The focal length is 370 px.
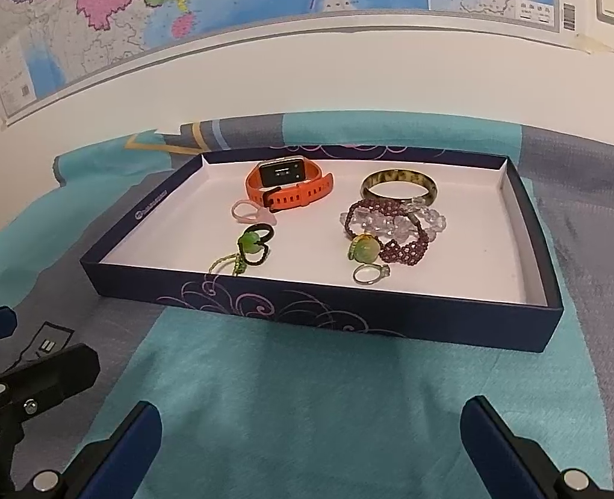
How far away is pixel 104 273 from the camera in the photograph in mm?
225

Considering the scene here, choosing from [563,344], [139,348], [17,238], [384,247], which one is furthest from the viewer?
[17,238]

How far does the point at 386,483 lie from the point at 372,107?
1.165 ft

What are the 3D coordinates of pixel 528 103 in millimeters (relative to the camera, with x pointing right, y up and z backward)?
(225, 159, -311)

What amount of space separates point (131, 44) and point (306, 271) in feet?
1.36

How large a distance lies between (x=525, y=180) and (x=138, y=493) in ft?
1.19

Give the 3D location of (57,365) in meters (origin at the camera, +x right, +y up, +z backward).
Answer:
(-0.092, -0.039, -0.108)

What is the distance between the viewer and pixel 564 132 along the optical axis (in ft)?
1.01

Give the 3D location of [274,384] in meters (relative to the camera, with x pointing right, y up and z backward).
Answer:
(-0.016, -0.064, -0.167)

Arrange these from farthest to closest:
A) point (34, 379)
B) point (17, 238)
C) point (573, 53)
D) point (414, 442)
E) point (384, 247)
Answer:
1. point (17, 238)
2. point (573, 53)
3. point (384, 247)
4. point (414, 442)
5. point (34, 379)

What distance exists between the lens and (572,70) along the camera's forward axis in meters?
0.27

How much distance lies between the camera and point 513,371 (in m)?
0.15

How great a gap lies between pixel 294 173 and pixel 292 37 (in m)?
0.17

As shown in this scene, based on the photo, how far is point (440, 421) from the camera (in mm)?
138

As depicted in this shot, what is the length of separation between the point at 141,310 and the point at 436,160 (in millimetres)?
262

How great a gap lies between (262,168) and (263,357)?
0.635ft

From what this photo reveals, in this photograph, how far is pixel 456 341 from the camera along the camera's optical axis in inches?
6.64

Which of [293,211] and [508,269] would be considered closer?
[508,269]

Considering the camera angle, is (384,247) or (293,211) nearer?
(384,247)

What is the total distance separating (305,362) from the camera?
0.17 metres

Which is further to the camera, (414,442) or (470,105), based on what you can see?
(470,105)

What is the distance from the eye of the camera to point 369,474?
0.12m

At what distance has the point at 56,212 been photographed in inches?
16.25
